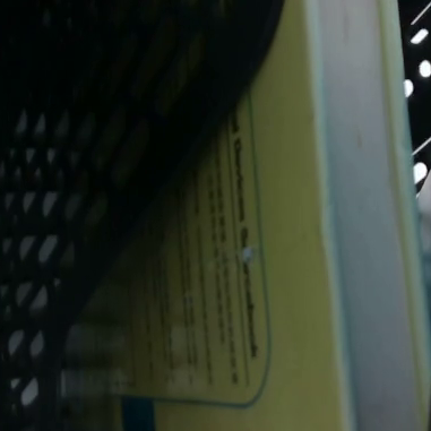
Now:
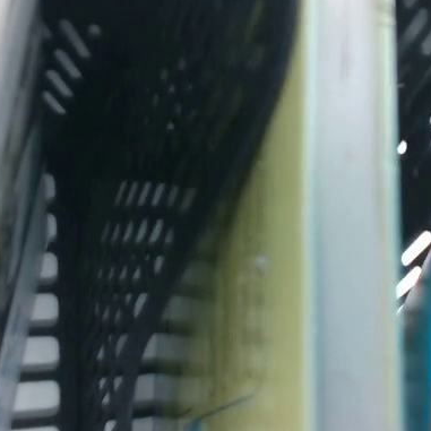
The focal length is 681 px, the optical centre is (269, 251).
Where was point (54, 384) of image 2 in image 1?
out of view
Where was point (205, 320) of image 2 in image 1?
[147, 295]
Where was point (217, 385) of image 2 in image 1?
[174, 373]
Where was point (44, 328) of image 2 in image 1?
out of view
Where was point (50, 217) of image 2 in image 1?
out of view
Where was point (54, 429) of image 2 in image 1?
out of view
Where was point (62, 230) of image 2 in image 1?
out of view
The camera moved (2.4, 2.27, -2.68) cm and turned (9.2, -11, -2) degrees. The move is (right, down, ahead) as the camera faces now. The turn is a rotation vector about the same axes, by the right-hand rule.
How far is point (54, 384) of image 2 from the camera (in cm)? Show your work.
Match in image 1: out of view, so can't triangulate
Depth ≈ 35.6 cm
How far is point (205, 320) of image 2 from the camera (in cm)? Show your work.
Match in image 1: (147, 295)
Lens distortion: small
Without the rotation = (147, 295) rotated by (-9.2, 11, 2) degrees = (275, 404)
Disparity in y = 404 - 320 = 84 px
Pixels from centre = 404 - 251 = 153 px
Depth = (focal length × move down - pixels from centre × move ahead) / disparity = (681 × 2.27 - 153 × (-2.68)) / 84 = (1545.87 - (-410.04)) / 84 = 1955.91 / 84 = 23.3 cm
